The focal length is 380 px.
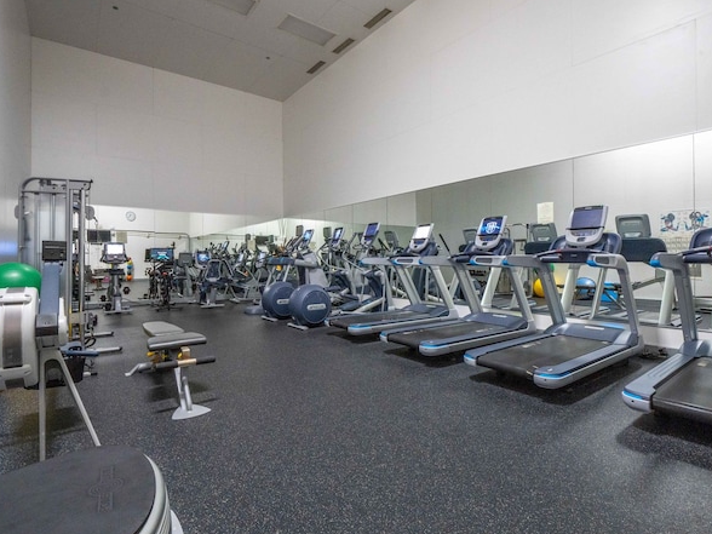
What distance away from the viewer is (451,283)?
6.12 meters

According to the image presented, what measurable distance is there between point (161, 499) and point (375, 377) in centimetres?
227

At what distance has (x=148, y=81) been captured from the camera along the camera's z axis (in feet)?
28.1

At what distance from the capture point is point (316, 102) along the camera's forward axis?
30.0 ft

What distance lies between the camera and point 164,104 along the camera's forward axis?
28.7ft

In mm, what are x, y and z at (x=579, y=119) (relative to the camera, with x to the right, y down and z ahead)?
(2624, -1737, 4437)

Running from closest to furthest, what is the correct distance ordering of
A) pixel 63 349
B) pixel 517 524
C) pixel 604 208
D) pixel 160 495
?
pixel 160 495, pixel 517 524, pixel 63 349, pixel 604 208

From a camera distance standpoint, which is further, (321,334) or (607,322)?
(321,334)

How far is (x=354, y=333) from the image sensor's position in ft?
14.0

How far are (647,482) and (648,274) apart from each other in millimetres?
4392

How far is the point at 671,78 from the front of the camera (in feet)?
12.3

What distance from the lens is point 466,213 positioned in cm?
580

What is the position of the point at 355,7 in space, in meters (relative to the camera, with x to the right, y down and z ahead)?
(-0.01, -4.60, 6.63)

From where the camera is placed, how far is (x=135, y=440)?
2.05 m

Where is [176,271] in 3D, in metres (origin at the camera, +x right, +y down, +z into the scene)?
(-4.18, 0.11, 8.74)

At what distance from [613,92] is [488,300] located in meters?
2.71

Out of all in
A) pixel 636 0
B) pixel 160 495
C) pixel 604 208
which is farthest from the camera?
pixel 636 0

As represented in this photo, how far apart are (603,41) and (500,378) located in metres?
3.97

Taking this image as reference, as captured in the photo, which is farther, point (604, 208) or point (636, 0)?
point (636, 0)

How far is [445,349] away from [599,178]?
9.17ft

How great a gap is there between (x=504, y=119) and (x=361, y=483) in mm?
5052

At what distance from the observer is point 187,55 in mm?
8110

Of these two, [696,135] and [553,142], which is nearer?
[696,135]
